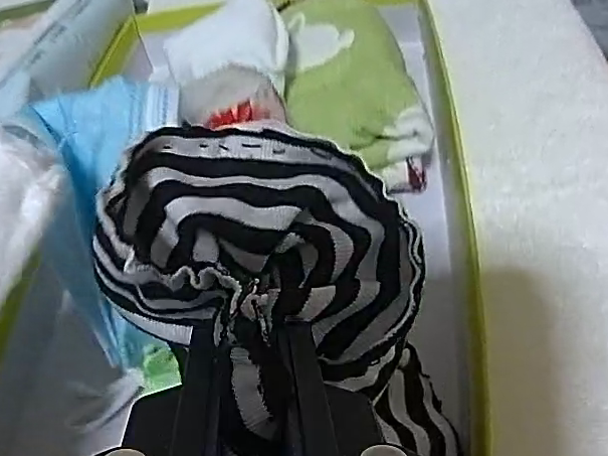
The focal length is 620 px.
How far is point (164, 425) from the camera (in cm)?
8.9
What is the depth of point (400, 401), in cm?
14.3
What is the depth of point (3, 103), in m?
0.232
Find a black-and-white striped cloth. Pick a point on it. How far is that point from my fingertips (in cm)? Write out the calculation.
Where the fingertips would meet: pixel (248, 356), depth ≈ 12.9 cm
Black-and-white striped cloth: pixel (249, 231), depth ≈ 11.9 cm
Ahead = object depth - fingertip depth = 11.9 - 12.9 = -1.0 cm
Right of the fingertips ≈ 0.0 cm
Down from the fingertips ≈ -2.8 cm
Straight-line distance = √(ahead² + right² + down²) = √((-1.0)² + 0.0² + (-2.8)²) = 3.0 cm
